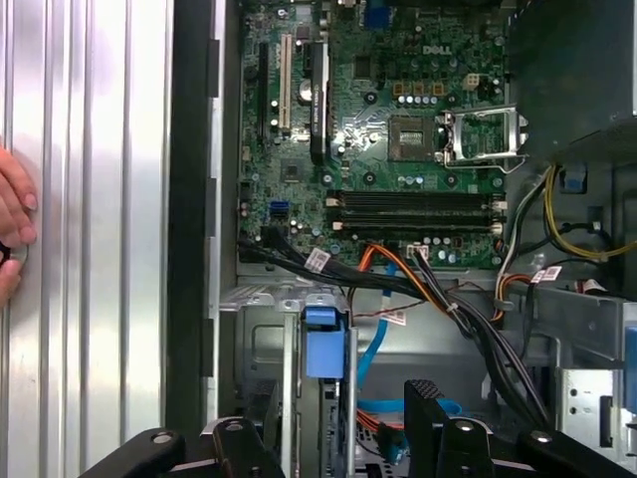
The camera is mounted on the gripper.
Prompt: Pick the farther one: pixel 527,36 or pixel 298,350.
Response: It would be pixel 527,36.

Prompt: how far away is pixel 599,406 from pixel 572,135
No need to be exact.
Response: roughly 178 mm

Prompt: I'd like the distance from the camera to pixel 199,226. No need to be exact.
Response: The depth is 209 mm.

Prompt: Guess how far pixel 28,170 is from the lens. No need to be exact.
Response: Roughly 387 mm.

